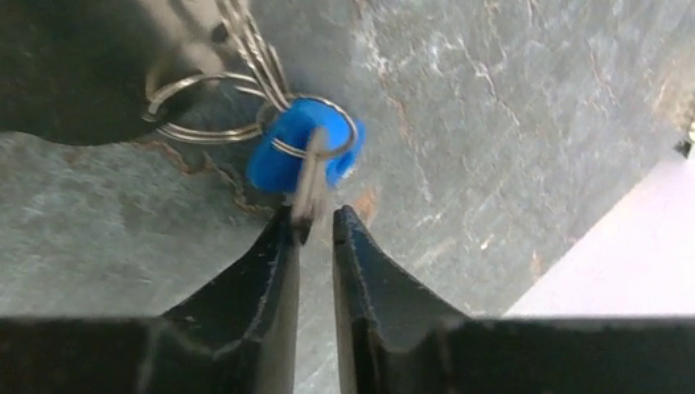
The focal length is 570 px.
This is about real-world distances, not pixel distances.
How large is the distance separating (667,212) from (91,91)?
0.501 metres

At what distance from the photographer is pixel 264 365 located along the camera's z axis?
0.236 ft

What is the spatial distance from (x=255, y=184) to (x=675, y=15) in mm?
232

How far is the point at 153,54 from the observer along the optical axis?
0.094 metres

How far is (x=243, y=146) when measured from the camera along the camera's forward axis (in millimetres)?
123

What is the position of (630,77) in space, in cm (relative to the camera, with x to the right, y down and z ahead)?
(13.6, -5.8, 27.7)

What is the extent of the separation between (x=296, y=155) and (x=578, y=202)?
0.278 metres

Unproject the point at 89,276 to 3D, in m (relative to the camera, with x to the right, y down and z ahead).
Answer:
(-0.054, 0.016, 0.117)

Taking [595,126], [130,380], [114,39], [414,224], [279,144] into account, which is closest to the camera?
[130,380]

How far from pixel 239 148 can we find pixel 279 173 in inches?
0.43

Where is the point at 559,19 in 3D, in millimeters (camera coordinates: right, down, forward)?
(70, -59, 187)

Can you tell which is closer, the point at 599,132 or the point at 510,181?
the point at 510,181

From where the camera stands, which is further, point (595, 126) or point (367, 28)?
point (595, 126)

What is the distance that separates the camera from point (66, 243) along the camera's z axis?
4.21 inches

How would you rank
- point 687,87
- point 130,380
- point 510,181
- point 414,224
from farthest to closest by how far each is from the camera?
1. point 687,87
2. point 510,181
3. point 414,224
4. point 130,380

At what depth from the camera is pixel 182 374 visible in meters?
0.043

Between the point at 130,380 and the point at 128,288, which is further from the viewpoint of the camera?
the point at 128,288

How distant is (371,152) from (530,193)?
0.476 ft

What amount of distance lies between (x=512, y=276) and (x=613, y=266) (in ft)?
0.503

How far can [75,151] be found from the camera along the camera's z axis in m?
0.096

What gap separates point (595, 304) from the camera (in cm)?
45.4

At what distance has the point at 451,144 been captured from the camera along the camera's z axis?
19.1 cm

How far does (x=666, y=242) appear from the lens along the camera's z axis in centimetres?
47.2
